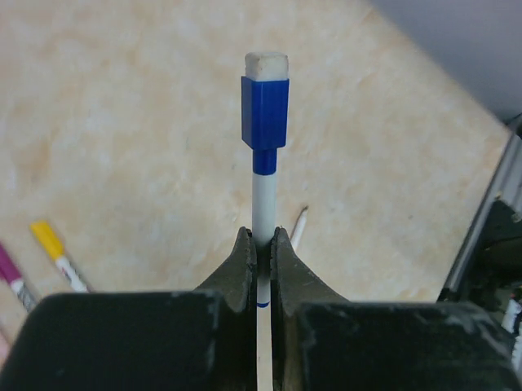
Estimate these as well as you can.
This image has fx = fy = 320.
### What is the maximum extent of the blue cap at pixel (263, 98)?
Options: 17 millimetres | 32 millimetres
32 millimetres

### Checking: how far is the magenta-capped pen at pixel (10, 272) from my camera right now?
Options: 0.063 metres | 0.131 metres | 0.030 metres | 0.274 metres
0.274 metres

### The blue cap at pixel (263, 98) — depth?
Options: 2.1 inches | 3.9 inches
3.9 inches

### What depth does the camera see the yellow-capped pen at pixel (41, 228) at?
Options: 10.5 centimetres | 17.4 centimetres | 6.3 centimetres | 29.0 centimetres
29.0 centimetres

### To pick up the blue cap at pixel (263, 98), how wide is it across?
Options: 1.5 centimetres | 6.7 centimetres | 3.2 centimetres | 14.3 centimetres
1.5 centimetres

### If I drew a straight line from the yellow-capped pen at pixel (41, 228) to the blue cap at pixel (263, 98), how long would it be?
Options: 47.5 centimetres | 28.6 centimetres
28.6 centimetres

